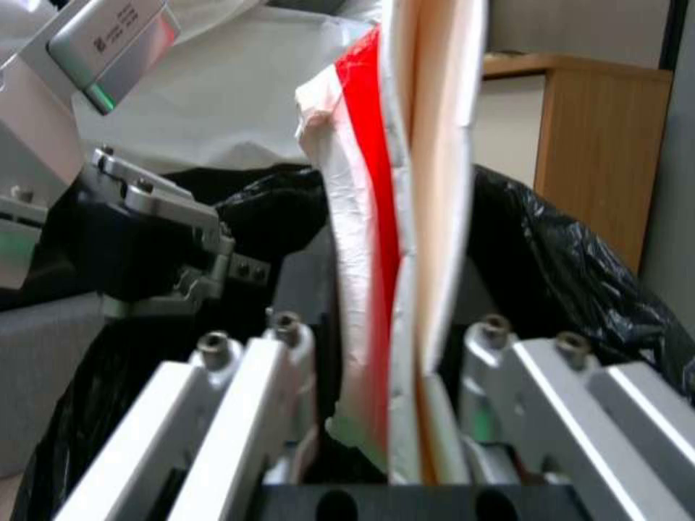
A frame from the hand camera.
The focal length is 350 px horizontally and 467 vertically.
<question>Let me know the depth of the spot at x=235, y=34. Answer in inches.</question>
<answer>approx. 22.4 in</answer>
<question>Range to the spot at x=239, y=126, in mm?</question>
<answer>approx. 603 mm</answer>
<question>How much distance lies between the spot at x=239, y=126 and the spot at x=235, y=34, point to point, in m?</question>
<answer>approx. 0.107 m</answer>
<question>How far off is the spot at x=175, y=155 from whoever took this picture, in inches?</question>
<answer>approx. 21.6 in</answer>
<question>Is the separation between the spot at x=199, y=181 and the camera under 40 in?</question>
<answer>yes</answer>
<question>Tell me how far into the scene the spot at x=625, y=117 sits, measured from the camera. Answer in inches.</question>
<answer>approx. 20.6 in</answer>
